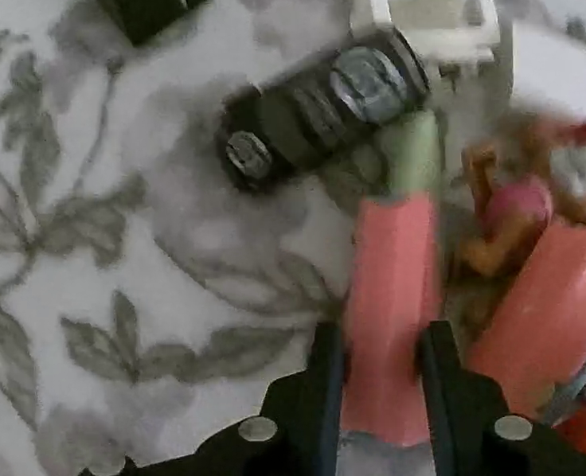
Relative to the spot at (327, 469), how far back does the spot at (172, 256) sit?
a) 14.0 cm
b) 8.1 cm
=> b)
For this image, determine the depth of the spot at (49, 337).
a) 7.4 cm
b) 15.2 cm
c) 10.6 cm
=> b)
please estimate depth for the spot at (469, 126)
a) 17.4 cm
b) 24.5 cm
c) 12.4 cm
d) 34.5 cm
=> a)
how far between the spot at (49, 337) and the spot at (383, 454)
a) 18.2 cm
b) 11.8 cm
c) 28.0 cm
d) 43.2 cm
=> b)
Check: the spot at (234, 321) nearer than 8 cm to camera?
a) Yes
b) No
=> b)
Distance of the spot at (327, 347) from the lens?
a) 19.9 cm
b) 5.8 cm
c) 37.0 cm
d) 10.8 cm
=> d)
